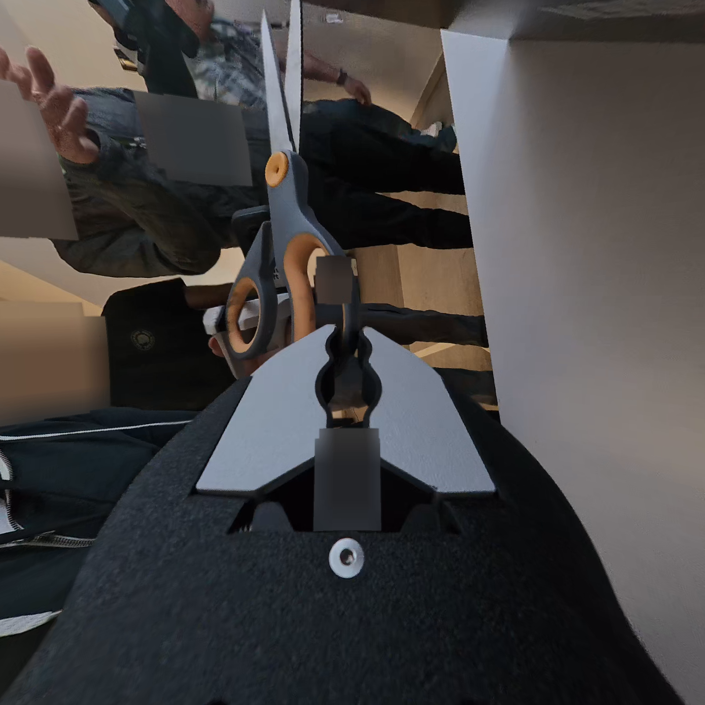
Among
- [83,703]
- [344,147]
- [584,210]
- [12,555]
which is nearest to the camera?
[83,703]

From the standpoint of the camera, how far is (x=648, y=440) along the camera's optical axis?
19.4cm

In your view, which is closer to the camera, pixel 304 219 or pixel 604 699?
pixel 604 699

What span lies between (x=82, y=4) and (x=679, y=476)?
2.293m

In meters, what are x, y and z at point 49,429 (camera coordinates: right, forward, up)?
(-0.381, 0.373, -0.097)

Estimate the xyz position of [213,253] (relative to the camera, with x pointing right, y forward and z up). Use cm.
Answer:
(-33.6, 71.2, 23.9)

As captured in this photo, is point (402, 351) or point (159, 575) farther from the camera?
point (402, 351)

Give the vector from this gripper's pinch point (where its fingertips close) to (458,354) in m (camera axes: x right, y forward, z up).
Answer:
(0.592, 1.500, -0.023)

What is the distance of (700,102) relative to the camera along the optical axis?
162mm

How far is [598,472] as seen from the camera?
22.7cm

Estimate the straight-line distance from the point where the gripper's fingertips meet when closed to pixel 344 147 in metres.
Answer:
0.902

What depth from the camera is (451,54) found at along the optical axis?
0.369 meters

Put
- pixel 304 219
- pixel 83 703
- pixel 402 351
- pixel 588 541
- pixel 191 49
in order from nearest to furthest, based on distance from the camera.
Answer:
pixel 83 703
pixel 588 541
pixel 402 351
pixel 304 219
pixel 191 49

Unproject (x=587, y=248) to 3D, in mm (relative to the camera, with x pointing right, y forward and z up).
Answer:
(179, 225, 79)

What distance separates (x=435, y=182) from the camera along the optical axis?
101.7 centimetres

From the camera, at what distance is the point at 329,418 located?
80 mm

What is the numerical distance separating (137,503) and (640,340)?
0.273 metres

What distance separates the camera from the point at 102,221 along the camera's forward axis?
2.171ft

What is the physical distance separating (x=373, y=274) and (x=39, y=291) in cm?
240.3

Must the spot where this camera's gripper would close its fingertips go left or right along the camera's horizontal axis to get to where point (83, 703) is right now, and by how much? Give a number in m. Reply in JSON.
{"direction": "left", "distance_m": 0.030}

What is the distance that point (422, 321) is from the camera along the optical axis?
3.599 feet

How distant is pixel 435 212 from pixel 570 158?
85.2 cm

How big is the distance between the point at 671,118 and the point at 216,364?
3.162ft

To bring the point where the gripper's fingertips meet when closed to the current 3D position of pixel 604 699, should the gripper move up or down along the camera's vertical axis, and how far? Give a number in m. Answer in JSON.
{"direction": "down", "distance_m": 0.053}

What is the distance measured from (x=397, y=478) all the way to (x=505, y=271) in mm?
304

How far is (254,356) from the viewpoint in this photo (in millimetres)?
174

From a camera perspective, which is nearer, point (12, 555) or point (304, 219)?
point (304, 219)
